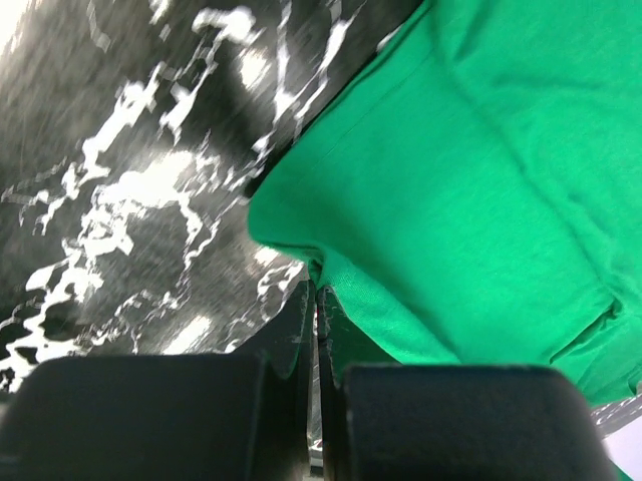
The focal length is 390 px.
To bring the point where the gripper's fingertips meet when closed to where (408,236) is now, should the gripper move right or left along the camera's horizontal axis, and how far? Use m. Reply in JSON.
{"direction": "right", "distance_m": 0.054}

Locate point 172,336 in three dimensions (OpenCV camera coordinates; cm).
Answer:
(-8.8, 5.4, 22.9)

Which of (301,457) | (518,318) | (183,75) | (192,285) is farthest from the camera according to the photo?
(518,318)

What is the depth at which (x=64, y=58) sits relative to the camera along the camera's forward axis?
0.14 meters

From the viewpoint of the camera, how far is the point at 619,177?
0.26m

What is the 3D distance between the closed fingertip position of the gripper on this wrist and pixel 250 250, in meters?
0.07

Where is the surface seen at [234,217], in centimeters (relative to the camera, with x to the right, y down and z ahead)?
(-4.4, -1.3, 19.4)

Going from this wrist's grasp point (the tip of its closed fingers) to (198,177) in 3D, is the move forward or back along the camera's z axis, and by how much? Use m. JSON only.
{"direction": "forward", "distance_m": 0.026}

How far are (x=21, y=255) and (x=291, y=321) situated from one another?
0.14 m

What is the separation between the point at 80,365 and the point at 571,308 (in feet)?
1.30

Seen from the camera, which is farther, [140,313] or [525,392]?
[140,313]

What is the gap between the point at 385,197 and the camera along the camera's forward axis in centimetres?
21.4

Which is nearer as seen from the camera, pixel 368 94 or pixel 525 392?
pixel 525 392

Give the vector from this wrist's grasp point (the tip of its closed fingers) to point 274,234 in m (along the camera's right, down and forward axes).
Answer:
(-0.023, -0.024, 0.057)

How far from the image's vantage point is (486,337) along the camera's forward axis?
1.101 ft

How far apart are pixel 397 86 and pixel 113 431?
0.18m

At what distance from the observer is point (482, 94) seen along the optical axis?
190 mm

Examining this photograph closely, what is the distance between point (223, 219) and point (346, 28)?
102 millimetres

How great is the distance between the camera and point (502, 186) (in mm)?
234

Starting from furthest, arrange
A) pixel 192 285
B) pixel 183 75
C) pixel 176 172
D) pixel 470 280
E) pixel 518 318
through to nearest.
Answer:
pixel 518 318 → pixel 470 280 → pixel 192 285 → pixel 176 172 → pixel 183 75

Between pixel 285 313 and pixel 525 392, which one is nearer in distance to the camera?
pixel 525 392

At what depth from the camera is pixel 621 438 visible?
0.70 meters

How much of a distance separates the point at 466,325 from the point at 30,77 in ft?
1.01

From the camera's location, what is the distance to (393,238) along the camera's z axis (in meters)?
0.23

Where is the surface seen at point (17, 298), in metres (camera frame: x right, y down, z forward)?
(-0.145, 0.026, 0.184)

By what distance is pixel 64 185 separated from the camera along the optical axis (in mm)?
160

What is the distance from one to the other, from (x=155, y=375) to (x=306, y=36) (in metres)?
0.15
